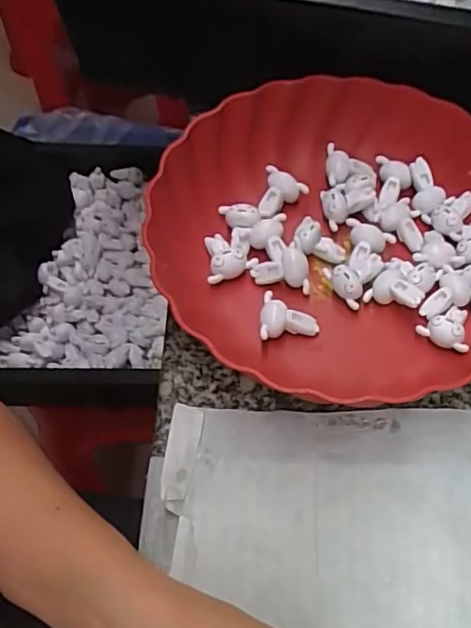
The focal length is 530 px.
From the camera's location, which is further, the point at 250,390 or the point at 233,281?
the point at 233,281

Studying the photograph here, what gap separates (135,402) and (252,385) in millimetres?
244

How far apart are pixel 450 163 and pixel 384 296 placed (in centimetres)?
11.3

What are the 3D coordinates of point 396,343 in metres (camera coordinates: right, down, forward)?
(0.103, 0.020, 0.328)

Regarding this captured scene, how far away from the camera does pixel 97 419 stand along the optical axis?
2.151ft

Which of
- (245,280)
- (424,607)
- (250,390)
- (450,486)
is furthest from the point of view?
(245,280)

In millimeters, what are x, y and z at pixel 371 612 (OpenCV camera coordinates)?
(69, 154, 238)

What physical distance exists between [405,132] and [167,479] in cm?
28.2

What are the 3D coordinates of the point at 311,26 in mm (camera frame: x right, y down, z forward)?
(54, -174, 389)

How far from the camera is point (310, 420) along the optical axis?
0.31m

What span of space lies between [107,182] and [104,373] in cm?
27.8

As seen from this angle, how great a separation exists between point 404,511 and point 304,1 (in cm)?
31.7

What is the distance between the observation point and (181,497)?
0.28 m

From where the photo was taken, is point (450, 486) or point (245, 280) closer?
point (450, 486)

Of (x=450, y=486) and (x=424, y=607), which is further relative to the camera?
(x=450, y=486)

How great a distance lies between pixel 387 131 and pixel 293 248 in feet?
0.38

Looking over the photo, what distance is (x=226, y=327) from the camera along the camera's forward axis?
1.119 feet

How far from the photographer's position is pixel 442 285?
0.34 meters

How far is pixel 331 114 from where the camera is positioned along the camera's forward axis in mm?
410

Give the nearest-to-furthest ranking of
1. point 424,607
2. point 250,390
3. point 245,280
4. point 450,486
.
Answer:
point 424,607 → point 450,486 → point 250,390 → point 245,280

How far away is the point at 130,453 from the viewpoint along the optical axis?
2.181 ft

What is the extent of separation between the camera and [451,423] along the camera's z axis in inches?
11.42

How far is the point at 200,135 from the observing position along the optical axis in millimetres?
387
